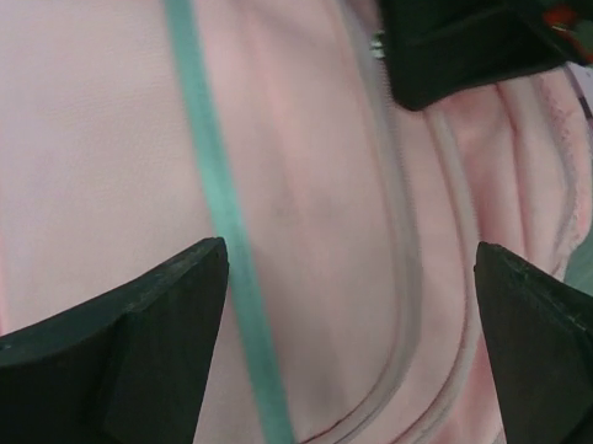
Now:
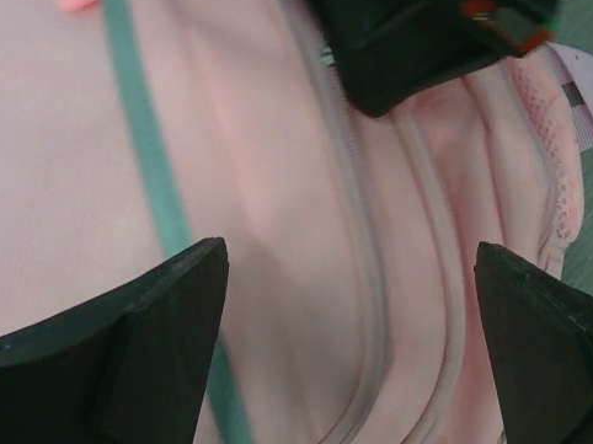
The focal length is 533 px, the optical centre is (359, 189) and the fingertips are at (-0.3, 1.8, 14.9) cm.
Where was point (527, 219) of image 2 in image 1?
[546, 218]
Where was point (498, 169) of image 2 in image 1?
[523, 170]
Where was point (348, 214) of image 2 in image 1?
[388, 202]
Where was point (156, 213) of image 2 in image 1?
[207, 185]
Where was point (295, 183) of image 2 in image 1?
[339, 168]
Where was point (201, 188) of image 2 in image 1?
[251, 165]
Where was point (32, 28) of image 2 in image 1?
out of view
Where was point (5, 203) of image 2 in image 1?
[46, 164]
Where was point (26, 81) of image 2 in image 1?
[73, 46]
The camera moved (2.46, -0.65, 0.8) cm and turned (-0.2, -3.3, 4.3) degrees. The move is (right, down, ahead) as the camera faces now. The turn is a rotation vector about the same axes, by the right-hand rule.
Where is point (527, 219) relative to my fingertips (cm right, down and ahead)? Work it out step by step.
Match in image 1: (546, 218)
Lens distortion: small
Corrected for the turn = (546, 218) rotated by (0.2, 3.3, -4.3) degrees = (583, 201)
Parallax in x = 583 - 527 = 56 px
Pixels from centre = 583 - 359 = 224 px
Depth = (focal length · move right - pixels from centre · move ahead) / parallax = (533 · 2.46 - 224 · 0.8) / 56 = (1311.18 - 179.2) / 56 = 1131.98 / 56 = 20.2 cm
Right of the camera = (x - centre x) · depth / focal length = (527 - 359) · 20.2 / 533 = 6.4 cm
Down from the camera = (y - centre y) · depth / focal length = (219 - 189) · 20.2 / 533 = 1.1 cm
Offset = (right, down, depth) - fingertips = (6.4, 1.1, 20.2) - (-0.3, 1.8, 14.9) = (6.7, -0.7, 5.3) cm
Between the fingers? no
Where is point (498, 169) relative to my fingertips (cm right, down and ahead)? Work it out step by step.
Match in image 1: (523, 170)
Lens distortion: small
Corrected for the turn = (523, 170) rotated by (0.2, 3.3, -4.3) degrees = (555, 154)
Parallax in x = 555 - 498 = 57 px
Pixels from centre = 555 - 359 = 196 px
Depth = (focal length · move right - pixels from centre · move ahead) / parallax = (533 · 2.46 - 196 · 0.8) / 57 = (1311.18 - 156.8) / 57 = 1154.38 / 57 = 20.3 cm
Right of the camera = (x - centre x) · depth / focal length = (498 - 359) · 20.3 / 533 = 5.3 cm
Down from the camera = (y - centre y) · depth / focal length = (169 - 189) · 20.3 / 533 = -0.8 cm
Offset = (right, down, depth) - fingertips = (5.3, -0.8, 20.3) - (-0.3, 1.8, 14.9) = (5.6, -2.6, 5.4) cm
Between the fingers? no
